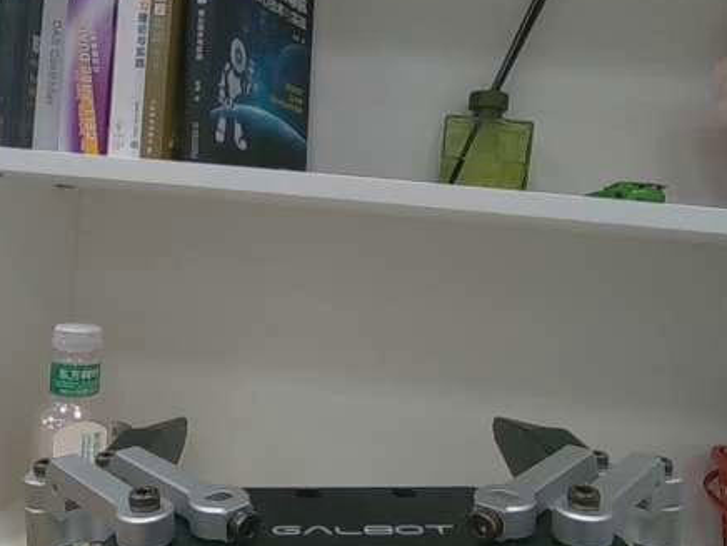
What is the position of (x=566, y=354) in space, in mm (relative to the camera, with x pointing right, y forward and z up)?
(213, 716, -87)

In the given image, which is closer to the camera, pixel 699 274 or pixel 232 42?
pixel 232 42

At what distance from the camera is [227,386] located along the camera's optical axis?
721 millimetres

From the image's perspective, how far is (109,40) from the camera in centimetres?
53.5

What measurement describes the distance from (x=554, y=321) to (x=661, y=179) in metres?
0.18

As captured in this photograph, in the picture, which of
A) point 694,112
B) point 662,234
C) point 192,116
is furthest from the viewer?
point 694,112

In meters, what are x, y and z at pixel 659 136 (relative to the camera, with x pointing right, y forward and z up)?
(0.302, 0.702, 0.140)

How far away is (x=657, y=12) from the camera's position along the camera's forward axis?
2.278 ft

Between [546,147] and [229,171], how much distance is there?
371 mm

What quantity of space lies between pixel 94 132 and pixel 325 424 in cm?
38.7

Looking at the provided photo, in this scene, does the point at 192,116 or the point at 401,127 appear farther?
the point at 401,127

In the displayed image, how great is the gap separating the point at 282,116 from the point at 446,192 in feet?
0.83

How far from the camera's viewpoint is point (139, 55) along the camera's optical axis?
0.52 m

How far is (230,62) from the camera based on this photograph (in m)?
0.55

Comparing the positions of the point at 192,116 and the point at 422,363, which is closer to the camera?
the point at 192,116

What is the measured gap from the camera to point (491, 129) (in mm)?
663

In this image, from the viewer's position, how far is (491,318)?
714 mm

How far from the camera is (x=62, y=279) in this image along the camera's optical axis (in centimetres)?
68.3

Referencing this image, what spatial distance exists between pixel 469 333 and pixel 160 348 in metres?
0.34

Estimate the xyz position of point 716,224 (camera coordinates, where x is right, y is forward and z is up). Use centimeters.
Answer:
(24.3, 47.6, 3.3)

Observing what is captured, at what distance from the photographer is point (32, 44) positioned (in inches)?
21.33

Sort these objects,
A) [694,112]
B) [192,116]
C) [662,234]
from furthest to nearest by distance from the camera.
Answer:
[694,112]
[662,234]
[192,116]

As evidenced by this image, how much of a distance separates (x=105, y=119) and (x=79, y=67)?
0.162 feet
